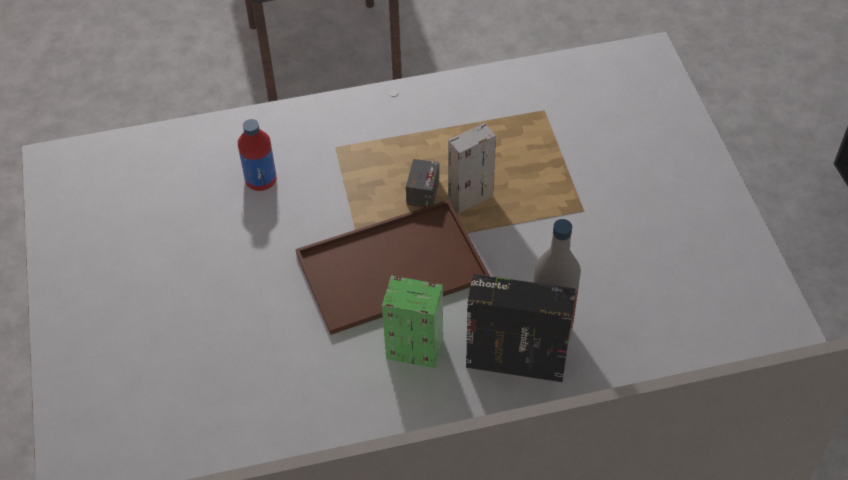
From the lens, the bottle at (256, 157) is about 2.3m away.
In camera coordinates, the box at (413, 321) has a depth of 2.0m.
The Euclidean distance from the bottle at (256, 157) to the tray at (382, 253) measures 0.3m.
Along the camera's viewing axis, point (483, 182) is 2.3m out.
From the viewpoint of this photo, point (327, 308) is 2.2m away.
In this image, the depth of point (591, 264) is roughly 2.2m.
